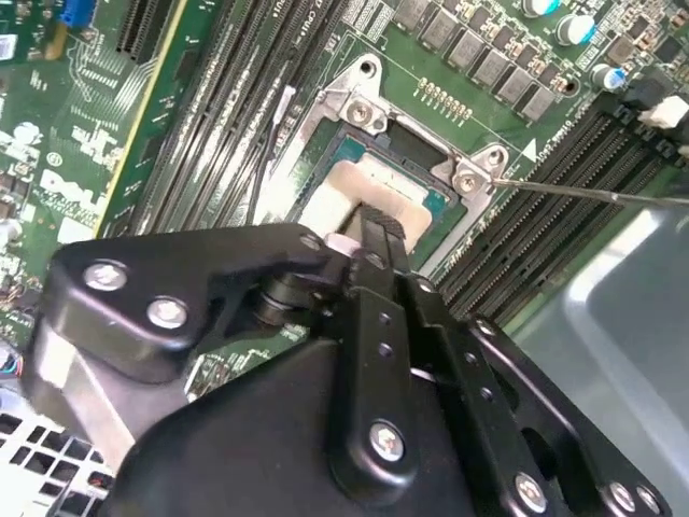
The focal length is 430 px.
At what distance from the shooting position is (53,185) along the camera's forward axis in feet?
0.541

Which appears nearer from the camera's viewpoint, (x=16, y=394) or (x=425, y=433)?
(x=425, y=433)

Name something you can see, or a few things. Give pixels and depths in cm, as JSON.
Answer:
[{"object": "thin socket lever rod", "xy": [592, 191], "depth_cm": 15.9}]

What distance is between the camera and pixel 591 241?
173 millimetres

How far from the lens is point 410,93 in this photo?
14.7 centimetres

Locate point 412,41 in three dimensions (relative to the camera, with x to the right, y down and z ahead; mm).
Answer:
(23, -70, 139)

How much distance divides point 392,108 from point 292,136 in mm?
37

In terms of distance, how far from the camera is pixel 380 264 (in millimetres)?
128

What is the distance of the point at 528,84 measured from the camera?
142 millimetres

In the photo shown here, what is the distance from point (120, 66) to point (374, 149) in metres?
0.092

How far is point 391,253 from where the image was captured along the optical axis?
14.3 cm

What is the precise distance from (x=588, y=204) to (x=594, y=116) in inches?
1.36

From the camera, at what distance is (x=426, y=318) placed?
0.113 m

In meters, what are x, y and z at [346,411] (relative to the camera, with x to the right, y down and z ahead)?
(0.001, 0.025, 0.067)

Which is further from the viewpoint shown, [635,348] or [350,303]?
[635,348]

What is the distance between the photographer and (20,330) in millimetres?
200

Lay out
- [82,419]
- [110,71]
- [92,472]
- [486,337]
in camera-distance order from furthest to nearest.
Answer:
[92,472] → [110,71] → [486,337] → [82,419]

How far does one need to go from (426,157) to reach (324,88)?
0.144ft
